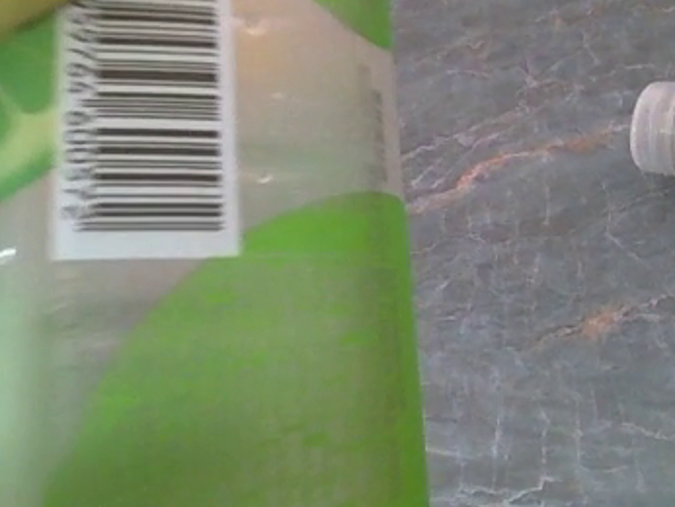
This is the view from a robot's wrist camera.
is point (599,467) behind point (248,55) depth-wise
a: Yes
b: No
a
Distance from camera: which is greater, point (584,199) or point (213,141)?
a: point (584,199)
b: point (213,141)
a
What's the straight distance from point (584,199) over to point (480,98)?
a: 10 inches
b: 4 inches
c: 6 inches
b
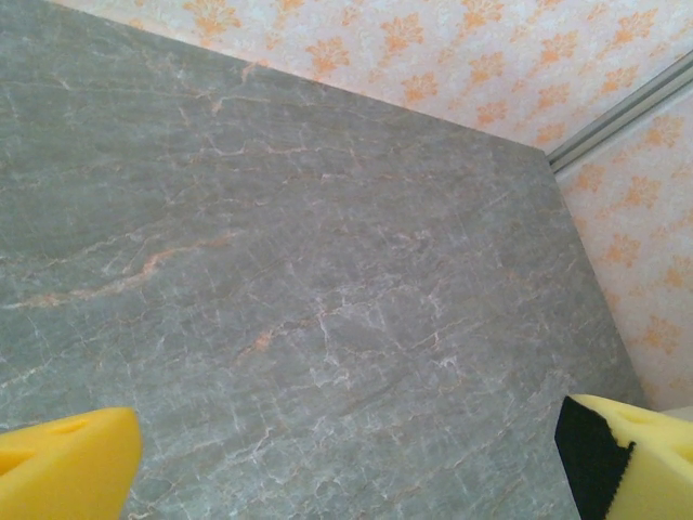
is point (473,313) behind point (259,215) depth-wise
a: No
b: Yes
b
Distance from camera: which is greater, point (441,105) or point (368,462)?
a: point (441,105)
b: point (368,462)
a
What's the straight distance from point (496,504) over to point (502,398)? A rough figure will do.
4 inches
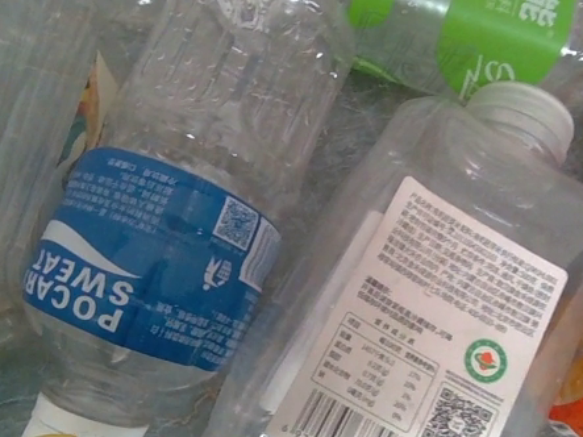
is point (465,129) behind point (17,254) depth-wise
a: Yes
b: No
b
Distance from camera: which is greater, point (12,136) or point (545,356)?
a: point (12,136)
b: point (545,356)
a
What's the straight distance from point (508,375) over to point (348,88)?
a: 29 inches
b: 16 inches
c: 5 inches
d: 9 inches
c
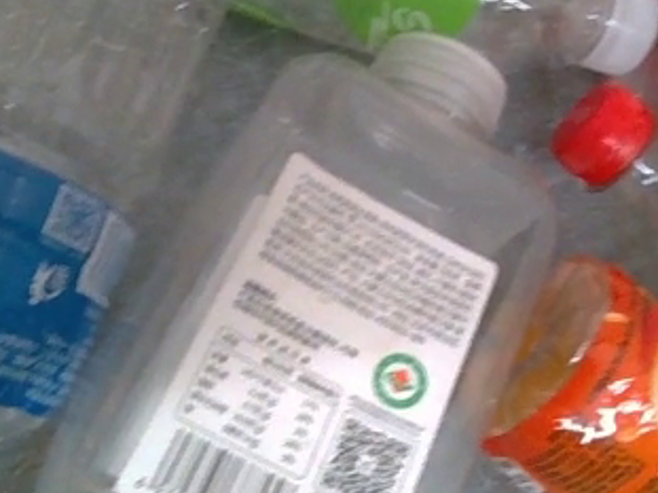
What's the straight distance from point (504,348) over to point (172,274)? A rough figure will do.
3 inches
